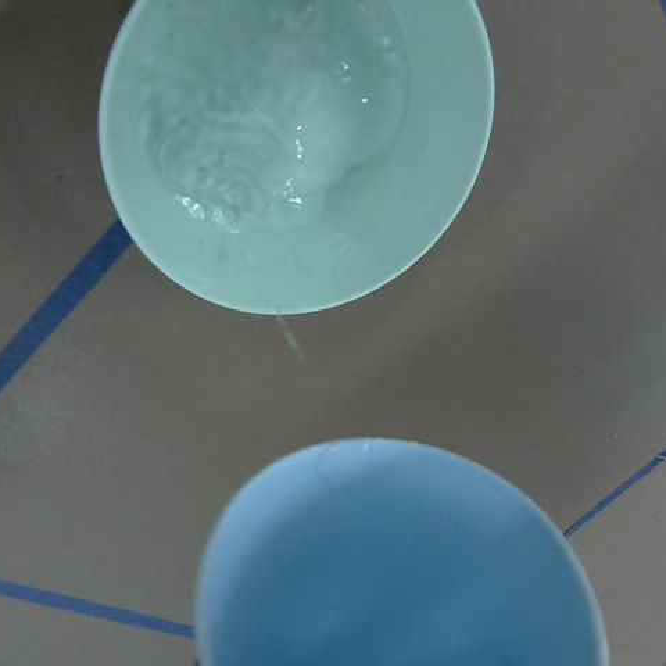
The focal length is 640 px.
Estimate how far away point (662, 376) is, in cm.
38.1
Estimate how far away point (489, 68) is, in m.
0.194
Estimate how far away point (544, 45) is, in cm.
24.2
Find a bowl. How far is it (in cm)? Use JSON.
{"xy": [294, 144], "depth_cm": 22.9}
